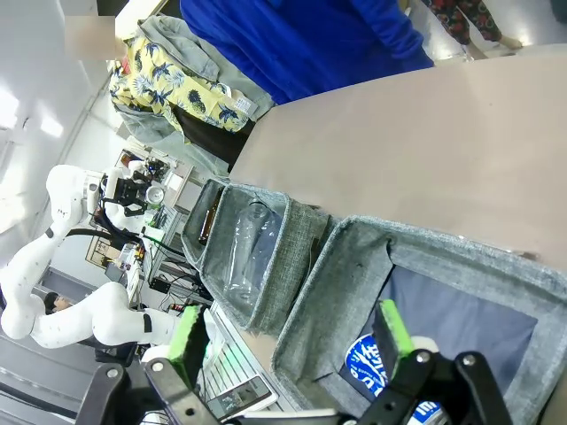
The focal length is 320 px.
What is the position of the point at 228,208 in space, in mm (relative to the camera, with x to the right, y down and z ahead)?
(-123, -24, 699)

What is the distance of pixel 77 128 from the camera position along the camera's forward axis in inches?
187.88

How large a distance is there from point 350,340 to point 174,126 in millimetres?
1122

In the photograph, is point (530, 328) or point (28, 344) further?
point (28, 344)

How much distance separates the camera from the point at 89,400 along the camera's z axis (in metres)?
0.071

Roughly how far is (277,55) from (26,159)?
4.557 m

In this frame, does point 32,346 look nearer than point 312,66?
No

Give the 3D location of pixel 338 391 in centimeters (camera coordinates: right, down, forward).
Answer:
(6.9, 21.6, 35.5)

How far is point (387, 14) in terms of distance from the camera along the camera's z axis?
591 mm

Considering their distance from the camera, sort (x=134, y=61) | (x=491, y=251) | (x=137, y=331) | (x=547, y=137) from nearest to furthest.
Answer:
1. (x=491, y=251)
2. (x=547, y=137)
3. (x=137, y=331)
4. (x=134, y=61)

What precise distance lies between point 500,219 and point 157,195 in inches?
33.66

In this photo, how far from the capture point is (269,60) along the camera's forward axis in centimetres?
79.2

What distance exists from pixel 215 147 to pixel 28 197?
4577 millimetres

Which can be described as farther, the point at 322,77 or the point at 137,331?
the point at 137,331

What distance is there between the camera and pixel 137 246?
2.676m

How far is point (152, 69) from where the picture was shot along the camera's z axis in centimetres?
104.3

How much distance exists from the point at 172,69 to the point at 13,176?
3992 millimetres

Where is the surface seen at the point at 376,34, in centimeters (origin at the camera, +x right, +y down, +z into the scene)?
(21.8, -43.2, 63.4)

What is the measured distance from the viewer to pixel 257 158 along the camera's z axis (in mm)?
961

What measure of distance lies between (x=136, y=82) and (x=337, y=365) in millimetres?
1184

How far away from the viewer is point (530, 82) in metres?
0.297

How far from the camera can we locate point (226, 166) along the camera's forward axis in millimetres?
1337

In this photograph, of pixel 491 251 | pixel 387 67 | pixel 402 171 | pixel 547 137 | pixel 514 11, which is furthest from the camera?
pixel 514 11
